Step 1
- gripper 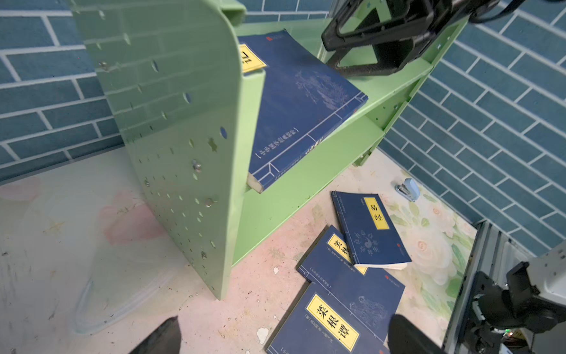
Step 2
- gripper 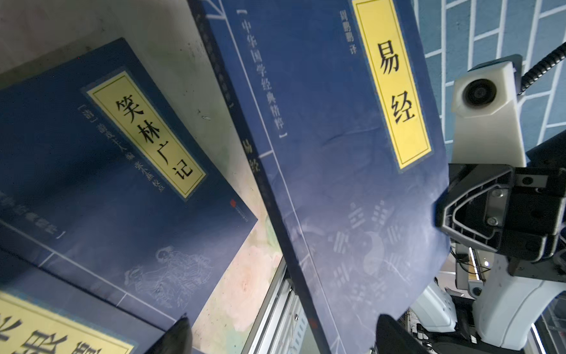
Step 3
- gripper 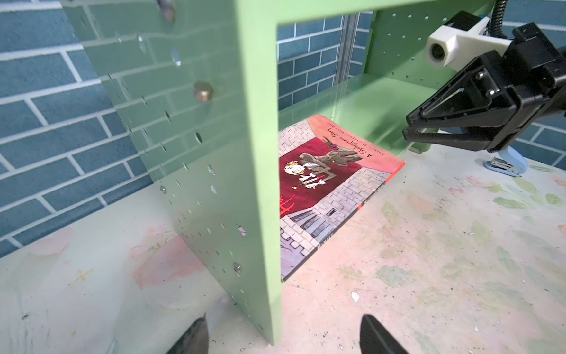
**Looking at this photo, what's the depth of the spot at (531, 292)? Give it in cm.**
27.2 cm

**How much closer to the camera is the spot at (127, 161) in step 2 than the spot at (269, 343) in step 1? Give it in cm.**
15.5 cm

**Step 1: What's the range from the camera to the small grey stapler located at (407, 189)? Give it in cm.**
60.4 cm

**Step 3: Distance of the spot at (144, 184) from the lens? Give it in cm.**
44.8 cm

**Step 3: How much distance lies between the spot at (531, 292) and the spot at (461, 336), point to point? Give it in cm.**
13.3 cm

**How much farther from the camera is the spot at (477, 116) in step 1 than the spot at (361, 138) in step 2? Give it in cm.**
45.3 cm

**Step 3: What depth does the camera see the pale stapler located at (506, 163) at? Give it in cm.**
45.5 cm

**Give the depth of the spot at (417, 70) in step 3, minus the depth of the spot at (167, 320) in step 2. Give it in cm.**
30.0 cm

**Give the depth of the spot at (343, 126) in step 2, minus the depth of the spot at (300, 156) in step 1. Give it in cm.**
-4.0 cm

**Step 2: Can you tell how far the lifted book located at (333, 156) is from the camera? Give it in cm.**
12.3 cm

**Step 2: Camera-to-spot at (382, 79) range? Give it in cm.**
14.2 cm

